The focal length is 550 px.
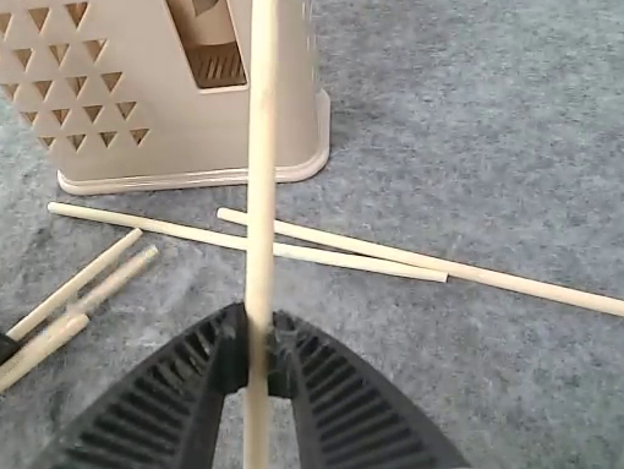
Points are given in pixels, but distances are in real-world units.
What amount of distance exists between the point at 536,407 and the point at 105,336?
16.1cm

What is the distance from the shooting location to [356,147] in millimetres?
267

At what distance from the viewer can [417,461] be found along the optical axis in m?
0.086

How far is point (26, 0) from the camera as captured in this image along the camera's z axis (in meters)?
0.203

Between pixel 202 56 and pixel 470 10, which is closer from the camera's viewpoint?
pixel 202 56

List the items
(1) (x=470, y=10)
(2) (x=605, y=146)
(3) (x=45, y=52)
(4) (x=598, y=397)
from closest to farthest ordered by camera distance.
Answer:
(4) (x=598, y=397)
(3) (x=45, y=52)
(2) (x=605, y=146)
(1) (x=470, y=10)

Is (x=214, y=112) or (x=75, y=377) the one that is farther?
(x=214, y=112)

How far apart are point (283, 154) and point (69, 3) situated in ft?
0.354

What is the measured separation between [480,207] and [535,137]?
0.163ft

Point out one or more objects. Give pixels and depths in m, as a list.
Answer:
- basket [137,71]: 0.229 m

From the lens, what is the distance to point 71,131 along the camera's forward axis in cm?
25.6

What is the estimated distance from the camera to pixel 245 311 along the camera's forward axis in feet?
0.419

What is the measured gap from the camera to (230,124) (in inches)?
9.89

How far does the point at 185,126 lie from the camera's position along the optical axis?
0.822 feet

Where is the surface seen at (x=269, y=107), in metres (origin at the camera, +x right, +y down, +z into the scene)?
(-0.010, -0.029, 0.127)

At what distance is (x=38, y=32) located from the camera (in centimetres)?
21.4

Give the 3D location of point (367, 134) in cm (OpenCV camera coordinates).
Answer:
(2.8, -5.0, 27.2)

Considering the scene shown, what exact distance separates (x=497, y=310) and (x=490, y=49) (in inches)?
6.27
